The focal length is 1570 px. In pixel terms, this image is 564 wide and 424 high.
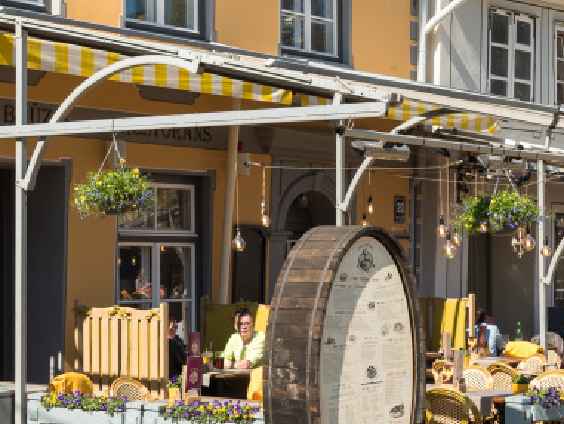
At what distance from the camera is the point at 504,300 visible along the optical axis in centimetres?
2190

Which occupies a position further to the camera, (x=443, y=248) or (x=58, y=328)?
(x=443, y=248)

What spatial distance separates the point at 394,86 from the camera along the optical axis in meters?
13.0

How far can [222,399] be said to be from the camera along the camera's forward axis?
10.9 metres

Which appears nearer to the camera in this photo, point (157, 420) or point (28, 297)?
point (157, 420)

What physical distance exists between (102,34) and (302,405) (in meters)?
4.55

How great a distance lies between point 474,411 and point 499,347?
23.2 feet

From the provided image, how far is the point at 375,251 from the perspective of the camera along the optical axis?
33.8 feet

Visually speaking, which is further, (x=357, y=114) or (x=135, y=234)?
(x=135, y=234)

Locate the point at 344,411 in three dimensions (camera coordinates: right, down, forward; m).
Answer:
(0.39, 1.25, 9.91)

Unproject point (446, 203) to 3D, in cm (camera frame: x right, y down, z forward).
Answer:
(202, -10, 1916)

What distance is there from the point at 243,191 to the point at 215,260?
2.68ft

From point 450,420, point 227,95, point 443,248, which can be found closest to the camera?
point 450,420

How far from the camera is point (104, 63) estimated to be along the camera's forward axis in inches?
499

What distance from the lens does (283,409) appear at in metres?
9.70

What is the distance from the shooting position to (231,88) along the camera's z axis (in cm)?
1358

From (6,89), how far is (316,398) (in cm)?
507

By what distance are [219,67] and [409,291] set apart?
2.03 m

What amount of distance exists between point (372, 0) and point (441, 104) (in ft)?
20.5

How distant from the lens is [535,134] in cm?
1955

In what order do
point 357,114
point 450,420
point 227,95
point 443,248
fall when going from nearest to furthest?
point 357,114 → point 450,420 → point 227,95 → point 443,248

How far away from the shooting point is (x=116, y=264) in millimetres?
14526

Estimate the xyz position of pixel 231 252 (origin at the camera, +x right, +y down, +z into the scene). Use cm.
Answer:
(-50, 41, 1583)
